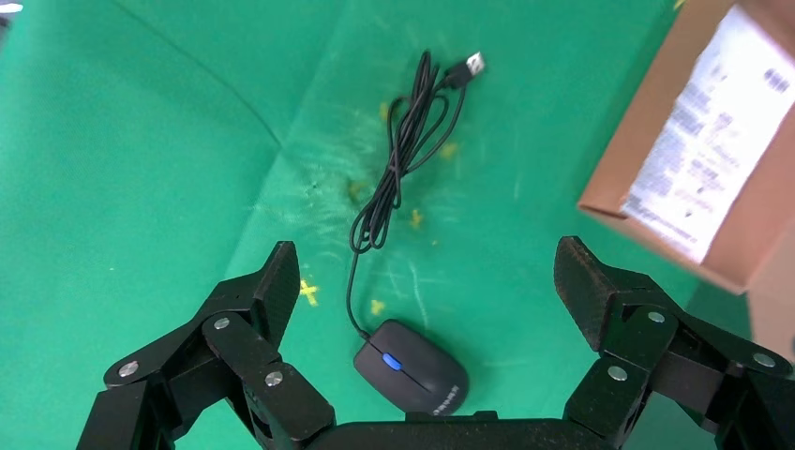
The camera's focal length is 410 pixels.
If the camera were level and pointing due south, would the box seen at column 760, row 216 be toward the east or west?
West
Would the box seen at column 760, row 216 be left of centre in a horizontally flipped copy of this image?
Yes
